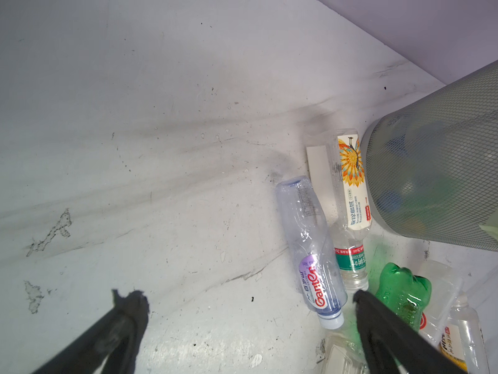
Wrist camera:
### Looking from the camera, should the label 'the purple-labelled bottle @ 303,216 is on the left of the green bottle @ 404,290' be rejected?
No

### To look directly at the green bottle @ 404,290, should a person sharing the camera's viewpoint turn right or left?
Right

